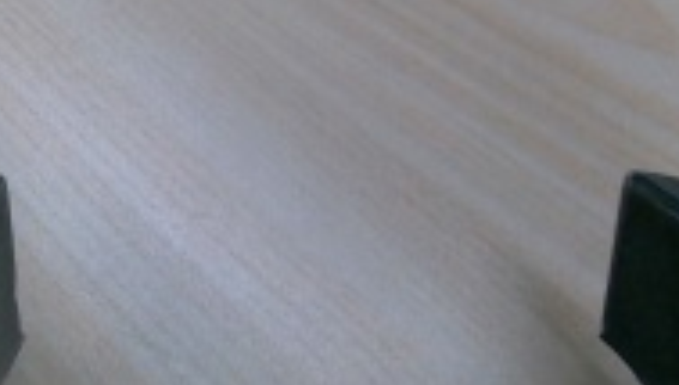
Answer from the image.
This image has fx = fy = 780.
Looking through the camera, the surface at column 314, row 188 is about 0.127 m away.
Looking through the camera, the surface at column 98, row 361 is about 0.112 m away.
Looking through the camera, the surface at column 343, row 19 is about 0.144 m away.
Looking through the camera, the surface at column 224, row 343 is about 0.115 m away.
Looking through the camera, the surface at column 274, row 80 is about 0.136 m away.
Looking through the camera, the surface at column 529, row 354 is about 0.119 m away.
